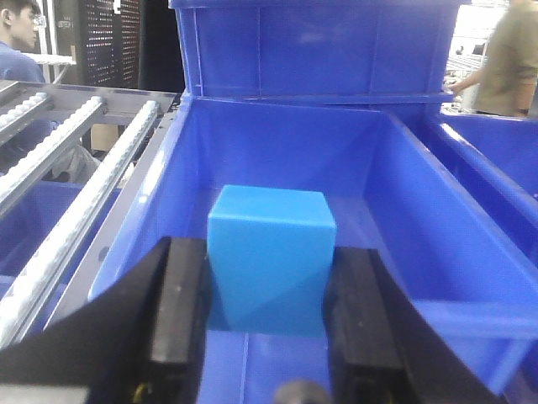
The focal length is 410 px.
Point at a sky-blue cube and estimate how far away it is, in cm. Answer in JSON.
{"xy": [271, 253], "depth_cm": 11.1}
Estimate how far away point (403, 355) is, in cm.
7.5
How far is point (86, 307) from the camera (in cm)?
8.1
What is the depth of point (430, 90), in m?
0.72
